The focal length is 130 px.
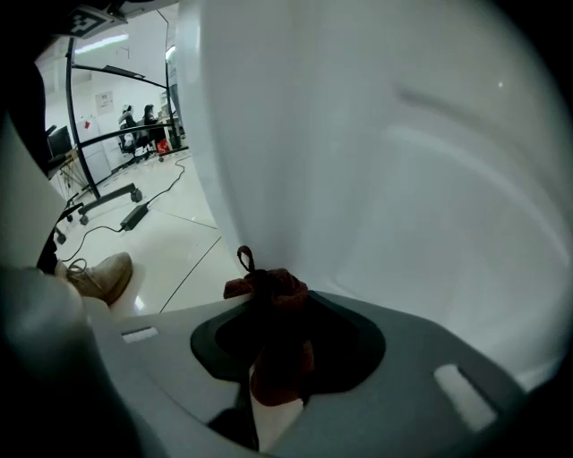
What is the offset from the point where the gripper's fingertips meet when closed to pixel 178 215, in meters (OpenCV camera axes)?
(-0.339, -0.082, 0.250)

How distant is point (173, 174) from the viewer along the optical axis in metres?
0.680

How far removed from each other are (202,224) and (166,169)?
3.204 feet

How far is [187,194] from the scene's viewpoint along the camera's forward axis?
45.8 centimetres

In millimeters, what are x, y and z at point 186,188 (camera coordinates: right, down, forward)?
(-452, -161, 507)

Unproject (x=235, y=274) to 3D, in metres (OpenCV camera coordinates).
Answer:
(-0.097, 0.091, 0.228)

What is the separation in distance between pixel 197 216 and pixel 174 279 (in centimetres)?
20.6

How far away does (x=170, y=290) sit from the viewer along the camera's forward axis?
0.185 meters

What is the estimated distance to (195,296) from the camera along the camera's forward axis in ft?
0.613

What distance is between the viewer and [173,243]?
26.9cm

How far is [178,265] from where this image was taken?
8.95 inches

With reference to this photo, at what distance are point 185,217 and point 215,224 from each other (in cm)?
11.8

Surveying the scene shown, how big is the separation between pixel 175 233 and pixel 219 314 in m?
0.352

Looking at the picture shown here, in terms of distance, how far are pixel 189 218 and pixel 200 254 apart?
0.520 ft

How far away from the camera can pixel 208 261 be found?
24.3cm

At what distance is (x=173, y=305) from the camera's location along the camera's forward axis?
0.167 meters

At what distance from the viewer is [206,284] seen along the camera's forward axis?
0.679 feet

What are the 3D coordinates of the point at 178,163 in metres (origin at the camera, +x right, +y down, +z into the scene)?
(-0.955, -0.532, 0.923)

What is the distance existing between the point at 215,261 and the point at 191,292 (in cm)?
7.5
